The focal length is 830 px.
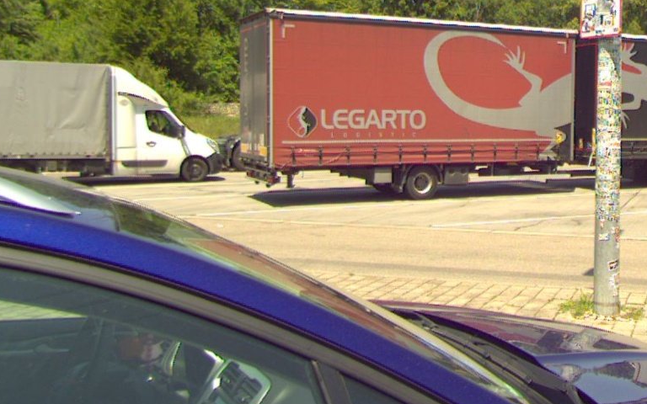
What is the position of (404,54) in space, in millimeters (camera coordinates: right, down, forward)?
(1846, -3206, 18665)

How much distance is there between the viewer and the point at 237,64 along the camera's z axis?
19.9 m

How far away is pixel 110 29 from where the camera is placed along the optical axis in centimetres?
3967

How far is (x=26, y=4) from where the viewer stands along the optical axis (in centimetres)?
4469

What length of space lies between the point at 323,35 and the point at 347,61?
75 cm

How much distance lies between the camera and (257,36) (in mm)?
18038

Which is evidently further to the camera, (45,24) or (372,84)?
(45,24)

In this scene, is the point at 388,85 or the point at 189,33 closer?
the point at 388,85

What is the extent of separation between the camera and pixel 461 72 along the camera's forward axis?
19.2m

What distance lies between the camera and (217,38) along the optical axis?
42564mm

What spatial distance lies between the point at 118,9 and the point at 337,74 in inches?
914

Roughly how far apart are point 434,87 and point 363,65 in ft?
5.87

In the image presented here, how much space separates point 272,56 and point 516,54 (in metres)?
6.02

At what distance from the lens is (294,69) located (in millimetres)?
17905

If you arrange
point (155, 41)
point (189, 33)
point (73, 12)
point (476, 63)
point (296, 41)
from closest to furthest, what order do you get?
point (296, 41) → point (476, 63) → point (155, 41) → point (189, 33) → point (73, 12)

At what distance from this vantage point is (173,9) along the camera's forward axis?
39070 mm

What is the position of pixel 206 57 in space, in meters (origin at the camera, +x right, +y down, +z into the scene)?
(-5.48, -6.83, 42.32)

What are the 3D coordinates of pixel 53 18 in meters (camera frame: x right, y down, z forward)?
(-12.93, -8.74, 44.15)

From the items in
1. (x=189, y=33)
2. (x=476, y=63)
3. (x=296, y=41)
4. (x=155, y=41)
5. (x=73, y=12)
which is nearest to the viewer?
(x=296, y=41)

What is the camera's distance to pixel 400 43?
61.0 feet

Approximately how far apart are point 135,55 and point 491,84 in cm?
2288

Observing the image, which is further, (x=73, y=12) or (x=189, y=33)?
(x=73, y=12)

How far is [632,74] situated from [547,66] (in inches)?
109
